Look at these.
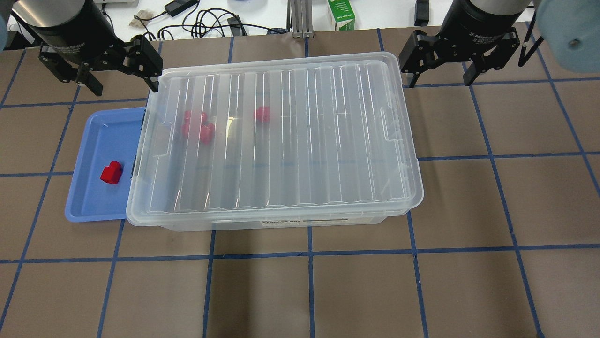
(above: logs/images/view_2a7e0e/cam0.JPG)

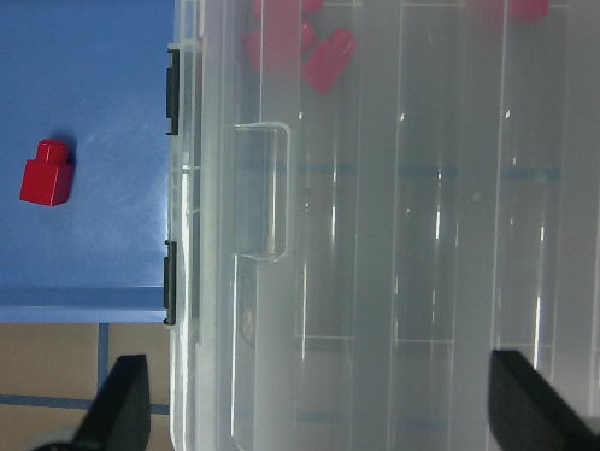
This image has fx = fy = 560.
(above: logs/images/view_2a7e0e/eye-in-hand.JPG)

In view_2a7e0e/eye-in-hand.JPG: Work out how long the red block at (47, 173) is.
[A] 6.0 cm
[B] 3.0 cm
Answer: A
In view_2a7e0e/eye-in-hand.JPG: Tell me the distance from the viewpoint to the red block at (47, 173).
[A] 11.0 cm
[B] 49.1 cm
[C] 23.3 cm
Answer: B
